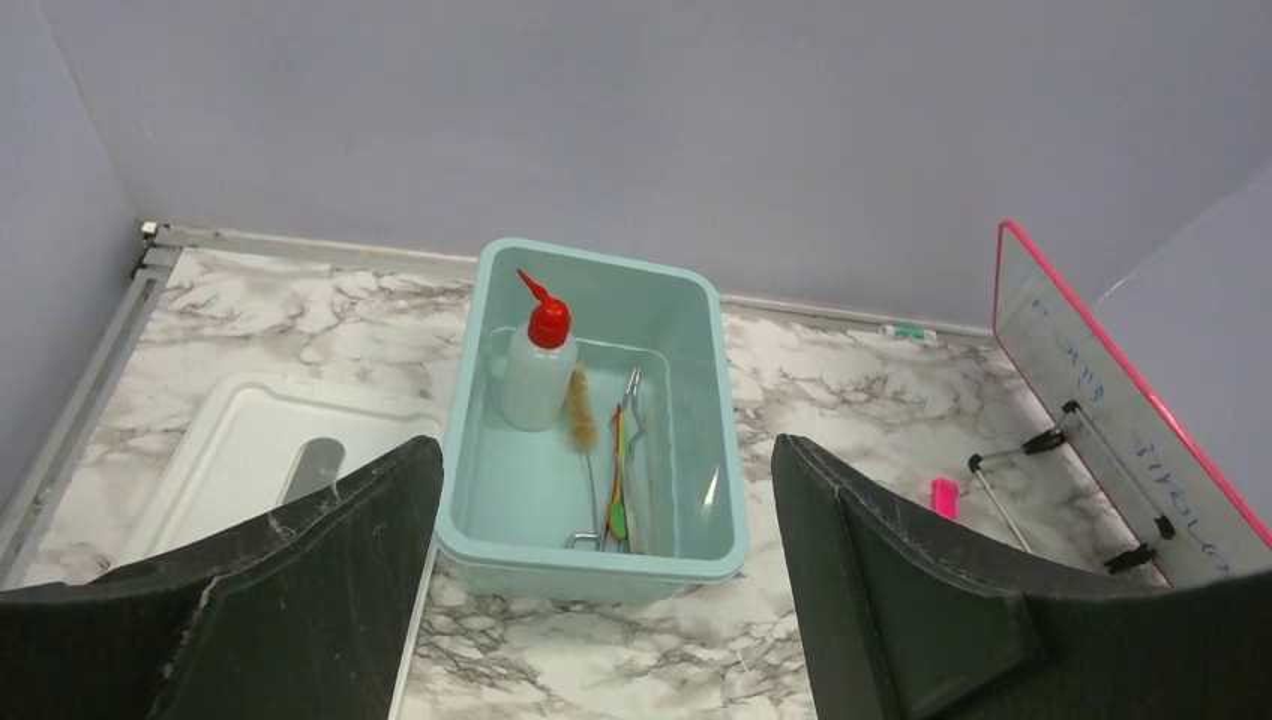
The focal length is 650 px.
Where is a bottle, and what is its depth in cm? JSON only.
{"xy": [545, 348], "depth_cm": 54.4}
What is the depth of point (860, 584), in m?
0.094
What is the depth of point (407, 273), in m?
0.702
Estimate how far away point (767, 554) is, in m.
0.613
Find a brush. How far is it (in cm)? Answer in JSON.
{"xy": [576, 396], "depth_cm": 63.9}
